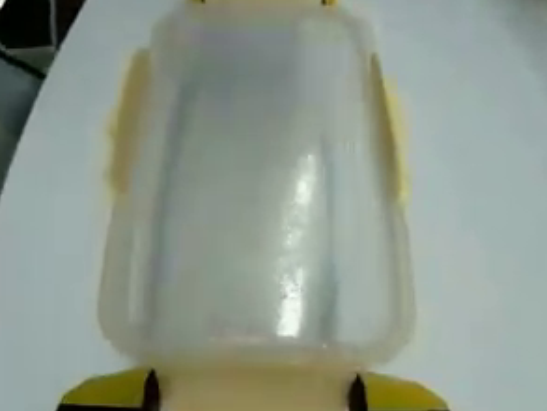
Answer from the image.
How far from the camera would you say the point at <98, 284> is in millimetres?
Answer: It's 219 millimetres away.
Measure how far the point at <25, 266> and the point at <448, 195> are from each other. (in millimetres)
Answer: Roughly 294 millimetres.
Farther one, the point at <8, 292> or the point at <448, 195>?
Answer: The point at <448, 195> is deeper.
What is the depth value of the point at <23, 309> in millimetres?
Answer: Maybe 207 millimetres.
